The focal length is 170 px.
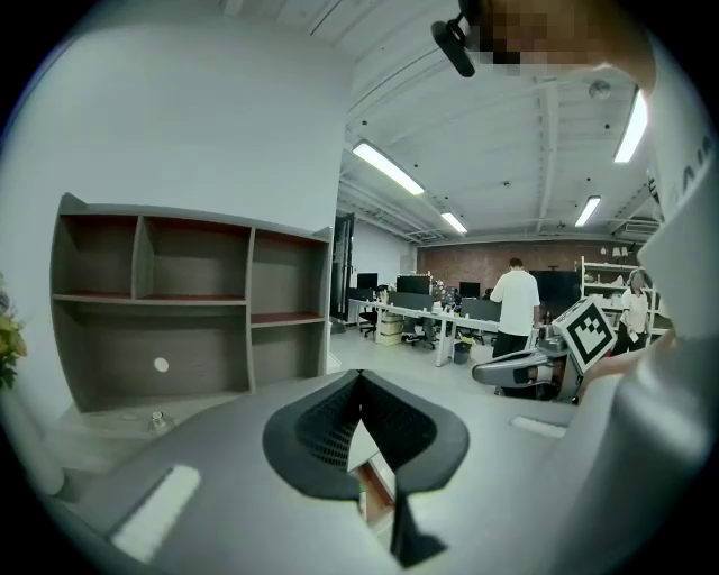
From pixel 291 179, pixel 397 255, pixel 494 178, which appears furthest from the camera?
pixel 397 255

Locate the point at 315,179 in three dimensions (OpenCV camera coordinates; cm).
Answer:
(-16.8, -45.5, 63.9)

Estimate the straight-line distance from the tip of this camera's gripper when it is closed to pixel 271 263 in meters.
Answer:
0.547

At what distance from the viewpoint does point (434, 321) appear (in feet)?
8.789

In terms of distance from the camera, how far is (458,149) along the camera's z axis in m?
1.516

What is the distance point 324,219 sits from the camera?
68.5 centimetres

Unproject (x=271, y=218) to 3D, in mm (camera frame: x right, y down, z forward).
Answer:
(-296, -241, 543)

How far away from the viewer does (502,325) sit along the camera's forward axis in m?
1.369

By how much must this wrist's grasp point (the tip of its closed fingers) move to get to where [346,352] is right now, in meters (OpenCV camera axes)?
(-0.133, 0.934, 2.324)

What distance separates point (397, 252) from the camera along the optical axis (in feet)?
14.593

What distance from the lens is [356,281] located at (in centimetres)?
360.0

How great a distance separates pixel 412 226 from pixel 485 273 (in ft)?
6.970

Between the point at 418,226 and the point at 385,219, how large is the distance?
762 mm

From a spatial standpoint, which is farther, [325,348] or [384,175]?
[384,175]

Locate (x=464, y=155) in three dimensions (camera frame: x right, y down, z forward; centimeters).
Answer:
(136.2, -163.0, 157.4)

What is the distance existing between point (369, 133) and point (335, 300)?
9.023 feet

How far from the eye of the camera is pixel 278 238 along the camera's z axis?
51.9 centimetres

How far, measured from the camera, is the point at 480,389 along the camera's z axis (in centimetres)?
147.1

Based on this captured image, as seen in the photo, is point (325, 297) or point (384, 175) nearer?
point (325, 297)

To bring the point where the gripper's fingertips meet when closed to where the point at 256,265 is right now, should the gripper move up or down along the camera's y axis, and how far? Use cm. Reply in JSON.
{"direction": "up", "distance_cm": 12.2}

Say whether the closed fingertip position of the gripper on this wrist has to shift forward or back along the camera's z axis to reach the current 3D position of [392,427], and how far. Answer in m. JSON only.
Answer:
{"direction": "back", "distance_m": 0.037}

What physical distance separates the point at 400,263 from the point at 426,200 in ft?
7.130

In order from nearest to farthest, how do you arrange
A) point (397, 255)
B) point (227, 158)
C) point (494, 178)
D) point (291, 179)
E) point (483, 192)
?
point (227, 158)
point (291, 179)
point (494, 178)
point (483, 192)
point (397, 255)

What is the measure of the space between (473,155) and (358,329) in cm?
353.9

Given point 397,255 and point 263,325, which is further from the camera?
point 397,255

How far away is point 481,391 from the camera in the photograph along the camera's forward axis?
1.435 m

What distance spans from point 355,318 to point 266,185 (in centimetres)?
342.2
